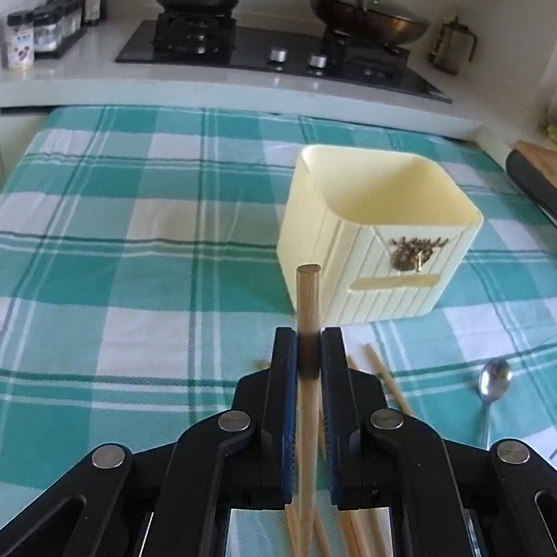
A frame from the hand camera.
(1) Say someone nudges the cream utensil box at (368, 241) straight toward the middle of the picture. Would it slide left or right?
Solution: left
(2) If this photo were rotated 180 degrees, would the cream utensil box at (368, 241) end up right of centre?
Solution: no
